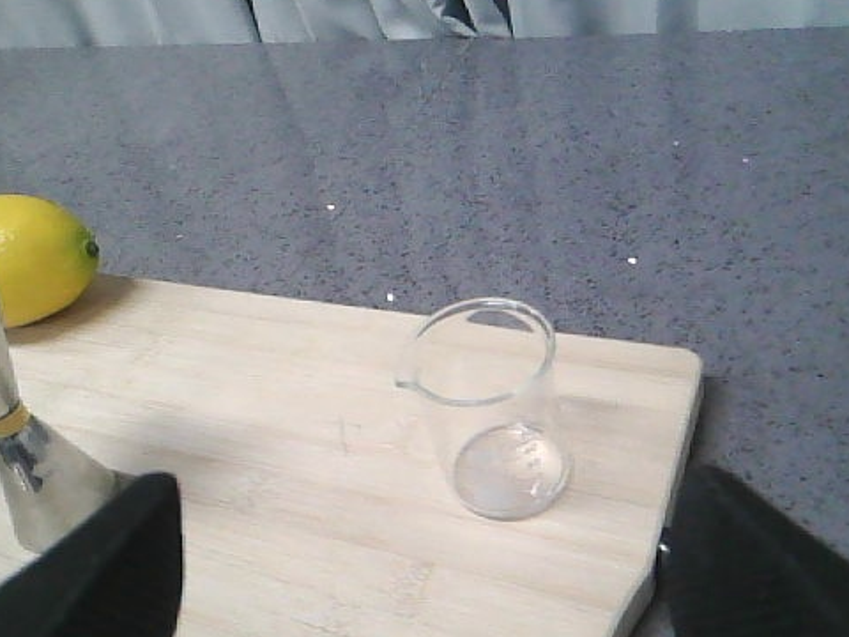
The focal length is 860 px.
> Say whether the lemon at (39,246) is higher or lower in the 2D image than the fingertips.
The lemon at (39,246) is higher in the 2D image.
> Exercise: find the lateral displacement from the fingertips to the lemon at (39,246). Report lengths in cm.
Approximately 18.2 centimeters to the left.
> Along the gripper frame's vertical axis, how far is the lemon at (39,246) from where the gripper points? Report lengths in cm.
Go 5.1 centimeters down.
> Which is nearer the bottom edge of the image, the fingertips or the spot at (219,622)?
The spot at (219,622) is nearer the bottom of the image than the fingertips.
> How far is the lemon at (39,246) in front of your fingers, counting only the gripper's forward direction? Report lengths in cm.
Close to 29.2 centimeters.
